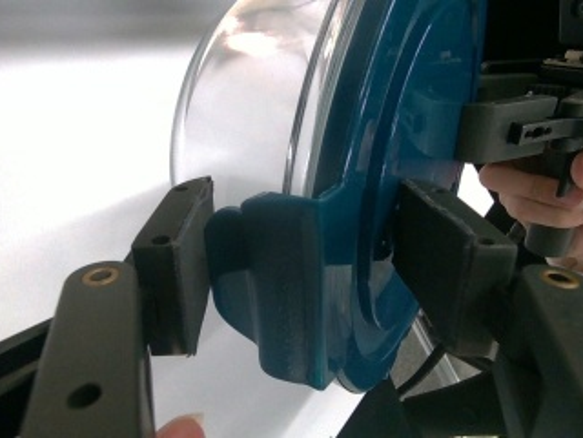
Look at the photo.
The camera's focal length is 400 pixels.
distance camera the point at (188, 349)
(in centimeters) 8.5 cm
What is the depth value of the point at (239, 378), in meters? 0.198 m
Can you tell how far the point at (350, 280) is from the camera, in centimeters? 10.8 cm
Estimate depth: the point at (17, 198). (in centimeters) 15.8 cm
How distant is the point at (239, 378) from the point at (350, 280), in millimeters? 118 mm
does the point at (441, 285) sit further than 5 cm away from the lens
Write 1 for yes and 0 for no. 1
